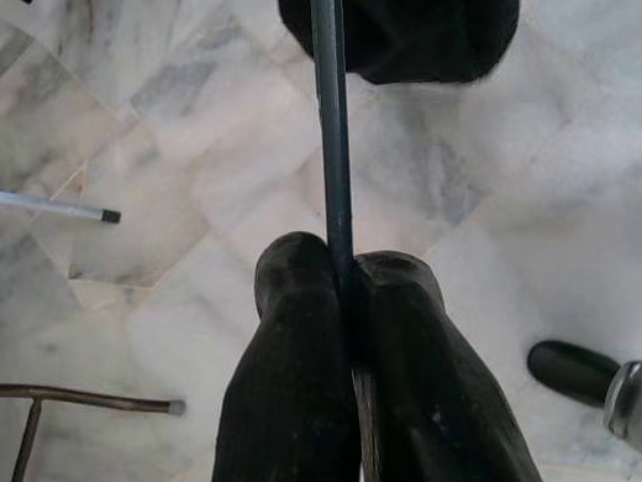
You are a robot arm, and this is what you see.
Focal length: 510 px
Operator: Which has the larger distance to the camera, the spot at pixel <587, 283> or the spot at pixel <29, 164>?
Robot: The spot at pixel <29, 164>.
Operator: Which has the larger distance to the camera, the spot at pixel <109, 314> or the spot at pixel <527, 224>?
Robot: The spot at pixel <109, 314>.
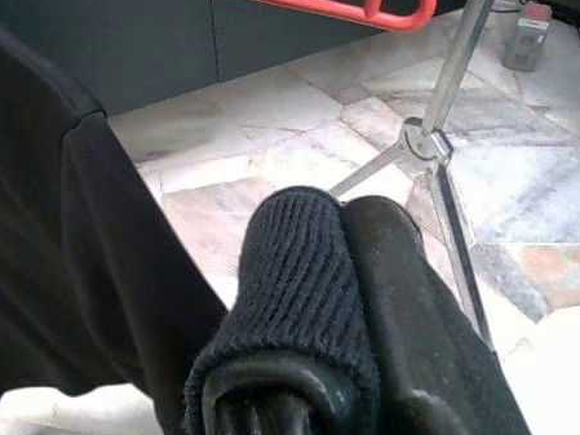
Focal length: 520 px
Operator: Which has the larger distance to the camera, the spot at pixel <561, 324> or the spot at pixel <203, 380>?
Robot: The spot at pixel <561, 324>.
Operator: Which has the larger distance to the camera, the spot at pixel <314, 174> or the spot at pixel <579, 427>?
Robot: The spot at pixel <314, 174>.
